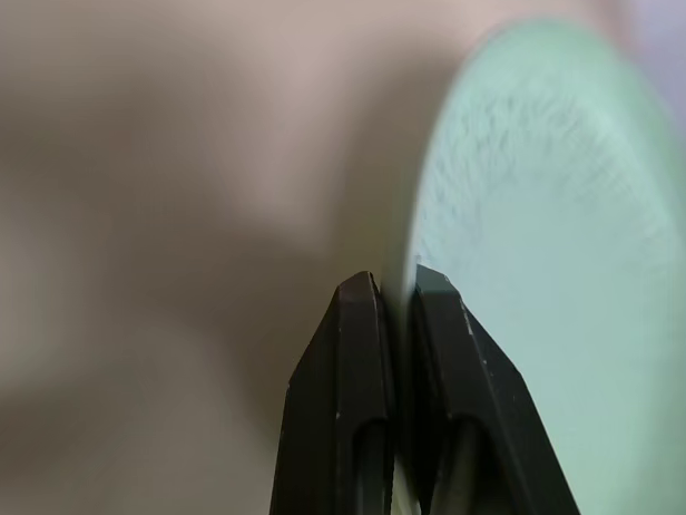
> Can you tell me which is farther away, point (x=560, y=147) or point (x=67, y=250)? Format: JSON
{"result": "point (x=560, y=147)"}
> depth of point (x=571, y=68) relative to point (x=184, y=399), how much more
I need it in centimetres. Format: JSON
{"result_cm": 6.2}
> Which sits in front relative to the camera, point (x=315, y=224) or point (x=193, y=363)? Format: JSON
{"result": "point (x=193, y=363)"}
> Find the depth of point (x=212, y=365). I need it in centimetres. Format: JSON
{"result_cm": 9.8}
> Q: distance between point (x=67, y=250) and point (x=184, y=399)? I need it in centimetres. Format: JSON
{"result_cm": 3.9}
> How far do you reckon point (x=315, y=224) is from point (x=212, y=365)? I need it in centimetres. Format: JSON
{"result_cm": 4.7}
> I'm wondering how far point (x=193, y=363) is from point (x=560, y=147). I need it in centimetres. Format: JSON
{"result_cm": 14.3}
